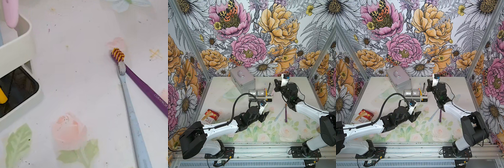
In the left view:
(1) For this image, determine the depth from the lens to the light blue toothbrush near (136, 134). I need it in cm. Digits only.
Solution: 28.5
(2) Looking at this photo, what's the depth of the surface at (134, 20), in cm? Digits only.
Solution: 44.0
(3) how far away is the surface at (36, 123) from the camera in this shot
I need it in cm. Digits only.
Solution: 29.7
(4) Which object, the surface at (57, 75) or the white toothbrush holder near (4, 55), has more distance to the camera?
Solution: surface at (57, 75)
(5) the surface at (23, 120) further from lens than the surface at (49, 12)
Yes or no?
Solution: No.
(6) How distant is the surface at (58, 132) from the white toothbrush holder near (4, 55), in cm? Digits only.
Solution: 11.8
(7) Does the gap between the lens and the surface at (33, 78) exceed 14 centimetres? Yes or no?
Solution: Yes.
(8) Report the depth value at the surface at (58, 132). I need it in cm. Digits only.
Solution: 29.1
